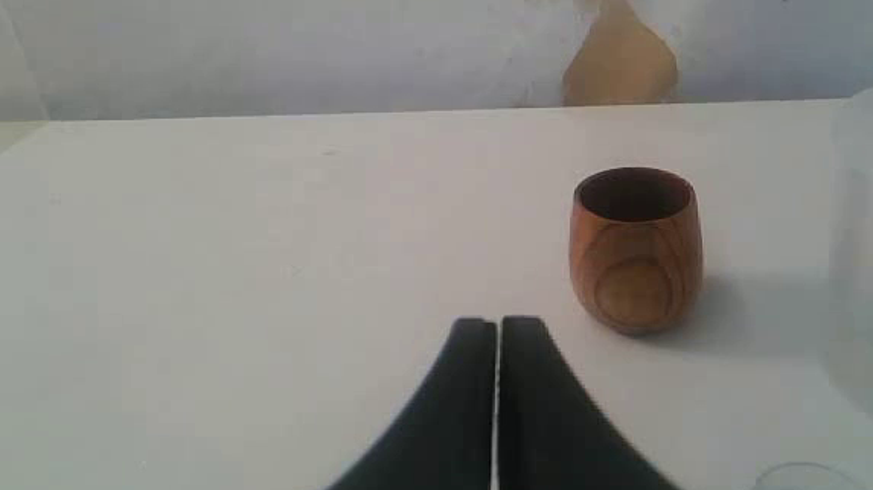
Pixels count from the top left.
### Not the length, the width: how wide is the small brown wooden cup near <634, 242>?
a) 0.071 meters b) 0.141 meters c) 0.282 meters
a

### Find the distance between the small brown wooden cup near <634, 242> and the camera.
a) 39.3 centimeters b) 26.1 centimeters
a

